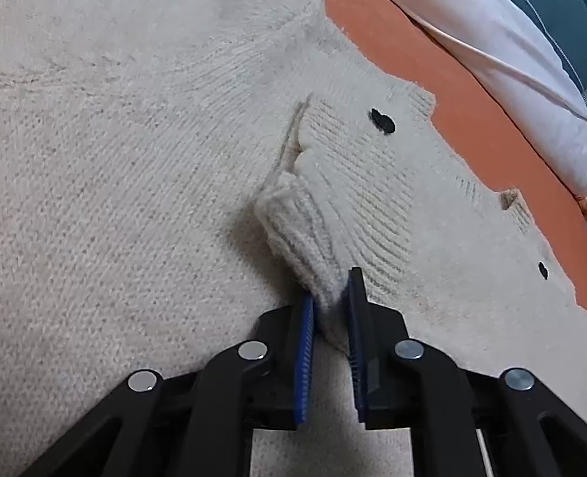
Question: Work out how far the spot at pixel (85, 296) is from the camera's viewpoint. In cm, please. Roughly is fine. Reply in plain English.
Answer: It's 7 cm away.

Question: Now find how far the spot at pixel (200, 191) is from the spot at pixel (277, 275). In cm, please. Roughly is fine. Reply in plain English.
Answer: About 3 cm.

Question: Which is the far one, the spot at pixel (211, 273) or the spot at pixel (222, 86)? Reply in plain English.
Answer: Probably the spot at pixel (222, 86).

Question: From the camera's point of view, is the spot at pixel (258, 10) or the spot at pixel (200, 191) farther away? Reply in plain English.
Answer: The spot at pixel (258, 10) lies farther out.

